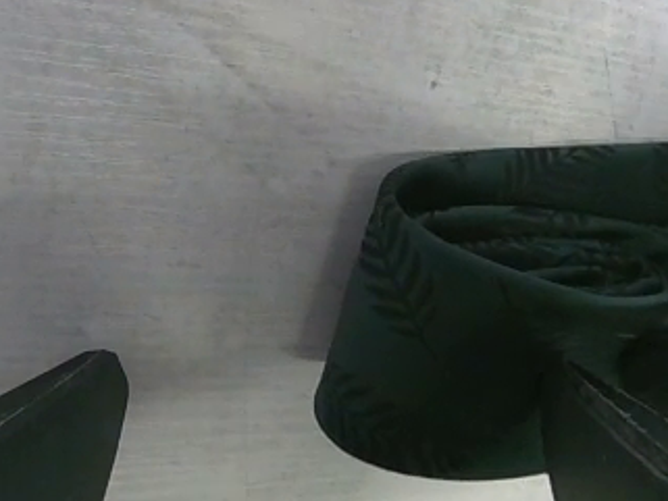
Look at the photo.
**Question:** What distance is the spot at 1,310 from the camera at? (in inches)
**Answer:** 5.5in.

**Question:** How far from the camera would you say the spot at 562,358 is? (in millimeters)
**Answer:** 140mm.

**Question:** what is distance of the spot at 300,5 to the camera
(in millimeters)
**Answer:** 140mm.

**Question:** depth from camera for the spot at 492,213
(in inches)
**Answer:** 6.4in.

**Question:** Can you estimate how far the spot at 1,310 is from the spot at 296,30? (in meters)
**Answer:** 0.070m.

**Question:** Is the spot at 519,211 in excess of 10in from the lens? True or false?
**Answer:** False.

